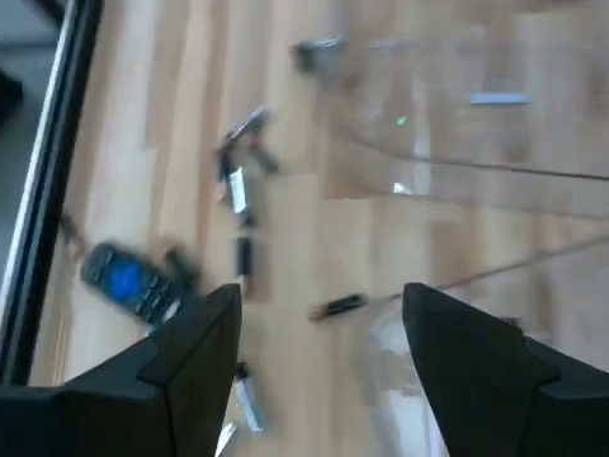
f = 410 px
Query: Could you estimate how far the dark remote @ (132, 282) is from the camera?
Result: around 31.5 cm
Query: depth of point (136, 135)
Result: around 37.1 cm
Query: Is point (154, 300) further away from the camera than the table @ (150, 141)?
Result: no
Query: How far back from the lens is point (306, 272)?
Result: around 32.5 cm
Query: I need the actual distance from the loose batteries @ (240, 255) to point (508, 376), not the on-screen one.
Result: around 27.9 cm
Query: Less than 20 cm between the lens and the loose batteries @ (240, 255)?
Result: no
